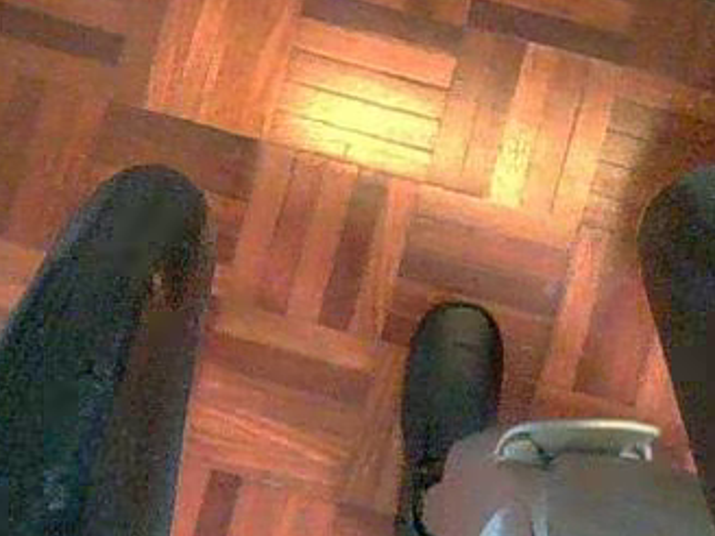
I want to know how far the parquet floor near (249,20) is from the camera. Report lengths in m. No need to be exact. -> 0.65 m.
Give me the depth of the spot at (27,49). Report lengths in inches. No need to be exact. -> Maybe 26 in.
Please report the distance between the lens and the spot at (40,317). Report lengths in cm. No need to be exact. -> It's about 7 cm away.
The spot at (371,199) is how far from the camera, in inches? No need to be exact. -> Somewhere near 26 in.
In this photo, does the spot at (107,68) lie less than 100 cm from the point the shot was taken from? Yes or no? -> yes
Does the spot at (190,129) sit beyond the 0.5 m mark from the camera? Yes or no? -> yes
